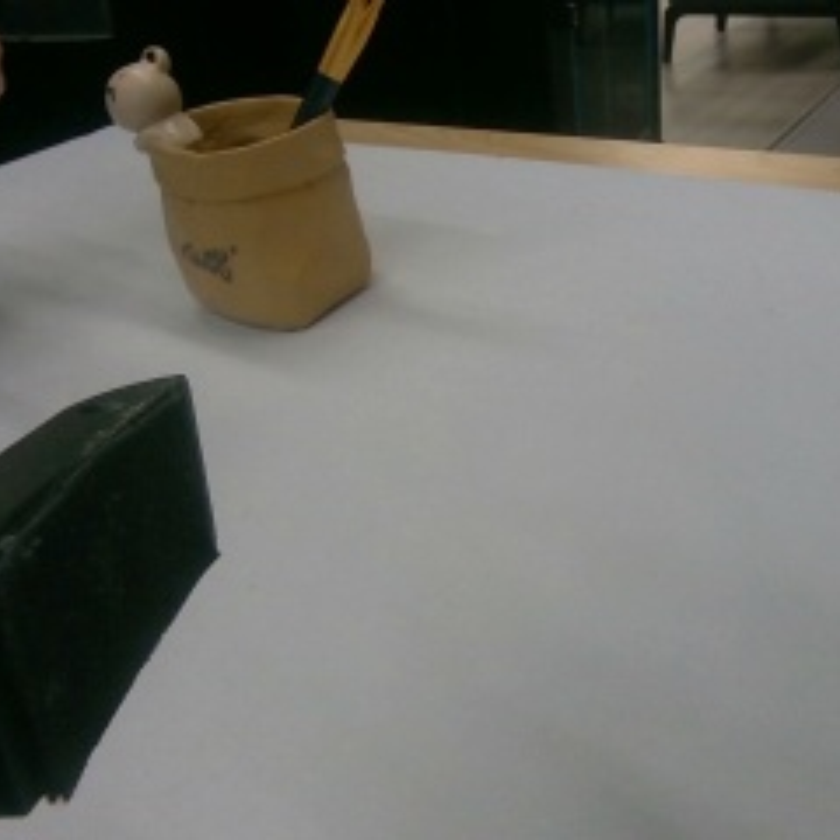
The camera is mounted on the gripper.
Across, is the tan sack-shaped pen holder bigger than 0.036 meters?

yep

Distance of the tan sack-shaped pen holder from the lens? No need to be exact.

approximately 0.29 meters

